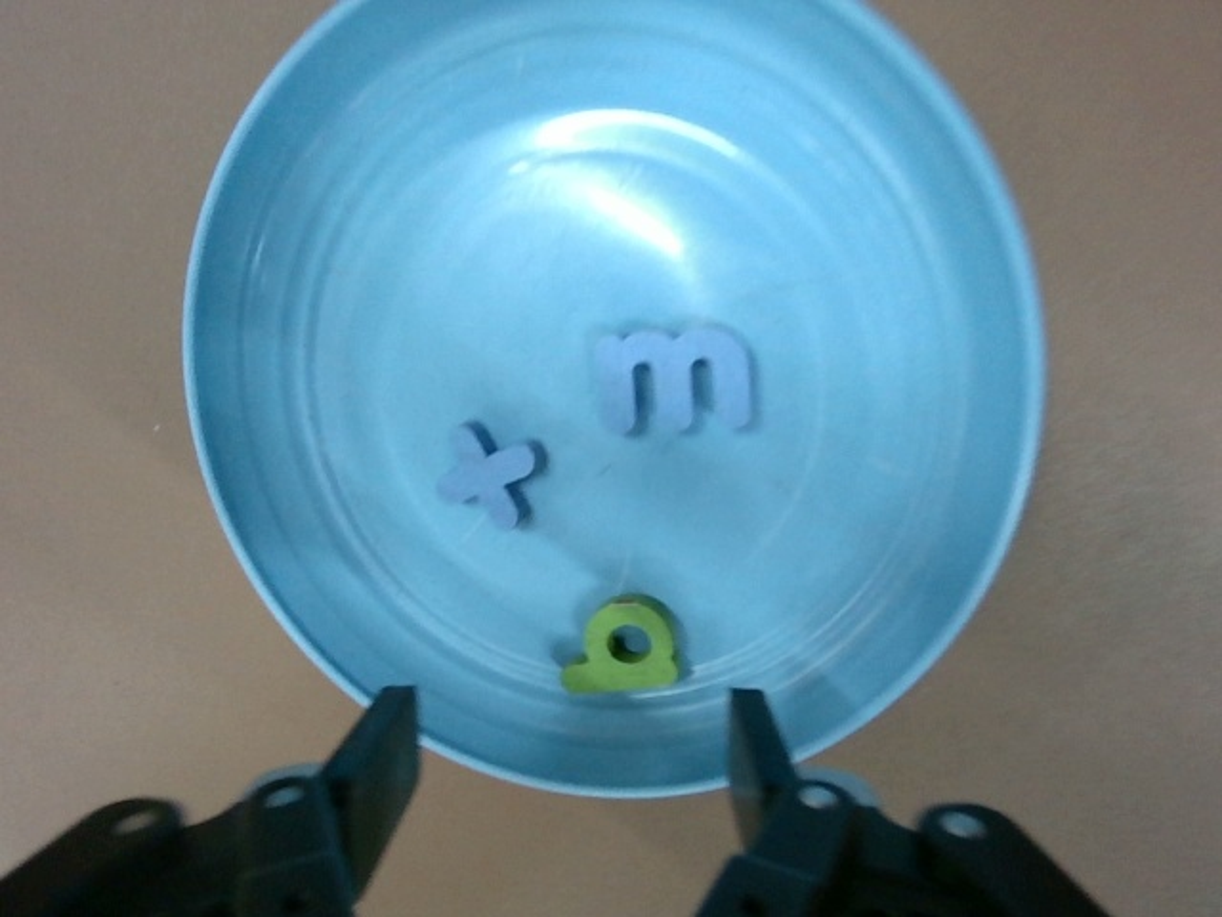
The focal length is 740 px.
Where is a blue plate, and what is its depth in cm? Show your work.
Location: (468, 191)
Edges: (189, 398), (1041, 398)
Span in pixels = 1041 - 189 = 852 px
Physical span: about 19.6 cm
Depth = focal length * physical span / span in pixels = 740 * 19.6 / 852 = 17.0 cm
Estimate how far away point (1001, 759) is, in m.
0.19
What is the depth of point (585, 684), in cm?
19.6
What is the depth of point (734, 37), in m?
0.15
